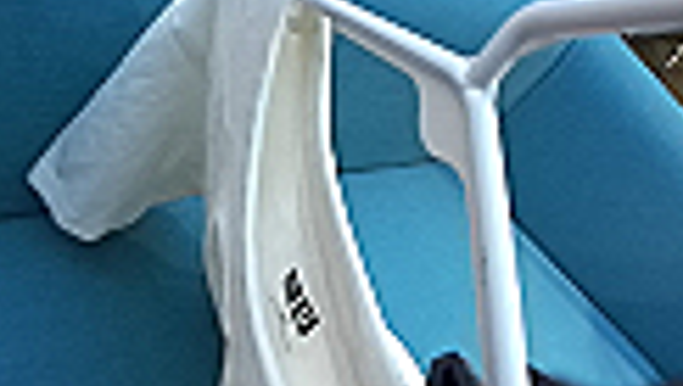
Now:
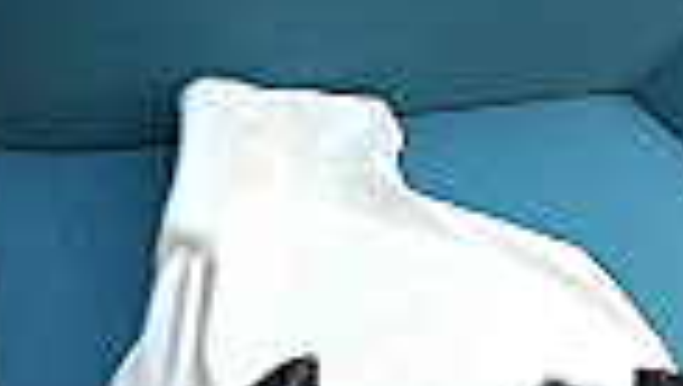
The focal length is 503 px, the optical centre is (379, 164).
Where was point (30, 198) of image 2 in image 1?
out of view
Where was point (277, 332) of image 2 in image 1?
out of view
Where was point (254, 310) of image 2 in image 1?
out of view
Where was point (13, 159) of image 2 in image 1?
out of view
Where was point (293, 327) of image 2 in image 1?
out of view
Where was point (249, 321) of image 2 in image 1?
out of view
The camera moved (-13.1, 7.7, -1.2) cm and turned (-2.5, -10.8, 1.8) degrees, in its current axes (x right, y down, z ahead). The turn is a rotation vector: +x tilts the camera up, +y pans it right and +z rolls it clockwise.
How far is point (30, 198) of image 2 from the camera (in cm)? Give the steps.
In image 1: out of view, so can't triangulate
Depth by eye ≈ 40.4 cm
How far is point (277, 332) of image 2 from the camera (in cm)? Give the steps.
In image 1: out of view, so can't triangulate
Depth by eye ≈ 39.8 cm
